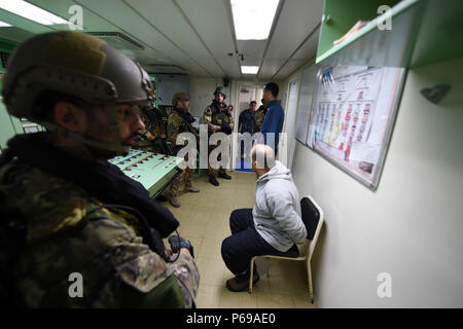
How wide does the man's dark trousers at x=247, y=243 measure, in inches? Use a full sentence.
The man's dark trousers at x=247, y=243 measures 14.8 in across.
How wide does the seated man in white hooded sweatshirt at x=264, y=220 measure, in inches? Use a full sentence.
The seated man in white hooded sweatshirt at x=264, y=220 measures 23.6 in across.
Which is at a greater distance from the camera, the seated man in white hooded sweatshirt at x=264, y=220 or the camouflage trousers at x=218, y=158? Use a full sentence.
Of the seated man in white hooded sweatshirt at x=264, y=220 and the camouflage trousers at x=218, y=158, the one with the larger depth is the camouflage trousers.
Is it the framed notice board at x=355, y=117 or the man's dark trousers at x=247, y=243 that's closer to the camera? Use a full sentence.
Between the framed notice board at x=355, y=117 and the man's dark trousers at x=247, y=243, the one more in the foreground is the framed notice board.
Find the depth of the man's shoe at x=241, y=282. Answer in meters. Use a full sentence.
The z-distance from the camera to the man's shoe at x=241, y=282 is 1.766 m.
